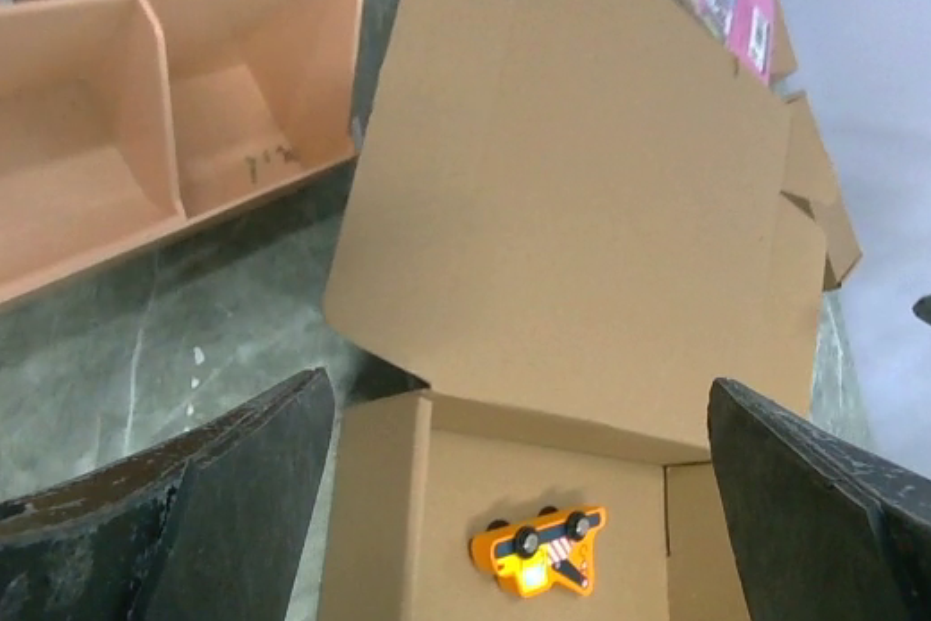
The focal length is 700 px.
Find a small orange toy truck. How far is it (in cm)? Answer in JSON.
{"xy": [539, 553], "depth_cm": 36.1}
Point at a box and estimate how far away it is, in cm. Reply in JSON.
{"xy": [580, 240], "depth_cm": 34.2}
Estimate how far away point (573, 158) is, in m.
0.34
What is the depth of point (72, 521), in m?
0.07
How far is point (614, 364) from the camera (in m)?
0.36
